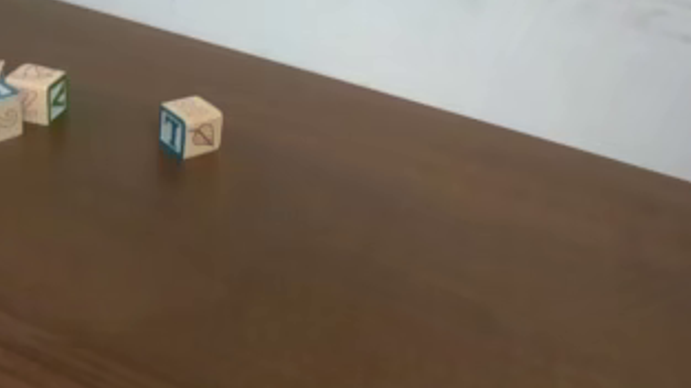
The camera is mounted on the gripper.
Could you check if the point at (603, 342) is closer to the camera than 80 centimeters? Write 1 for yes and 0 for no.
1
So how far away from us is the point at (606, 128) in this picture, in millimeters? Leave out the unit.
602
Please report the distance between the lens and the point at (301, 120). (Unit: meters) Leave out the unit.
0.568
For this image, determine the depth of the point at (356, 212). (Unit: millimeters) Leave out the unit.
469
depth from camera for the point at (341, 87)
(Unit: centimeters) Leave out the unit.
63.8
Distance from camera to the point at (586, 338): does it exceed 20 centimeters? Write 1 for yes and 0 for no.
1
